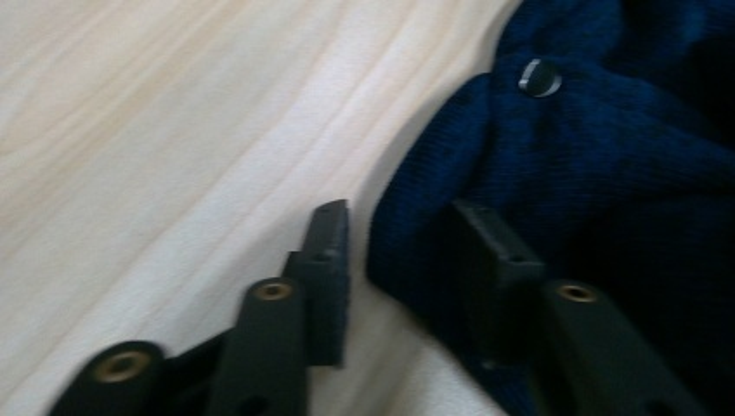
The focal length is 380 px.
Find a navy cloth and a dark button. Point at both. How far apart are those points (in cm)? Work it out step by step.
Navy cloth: at (598, 162), depth ≈ 9.7 cm
Dark button: at (539, 82), depth ≈ 10.9 cm
Offset across the image ≈ 2.7 cm
Depth offset = 10.9 − 9.7 = 1.2 cm
Total distance = √(offset across the image² + depth offset²) = √(2.7² + 1.2²) = 3.0 cm
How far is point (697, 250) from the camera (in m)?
0.08
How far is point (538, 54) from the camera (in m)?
0.12
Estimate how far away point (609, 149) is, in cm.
9.8
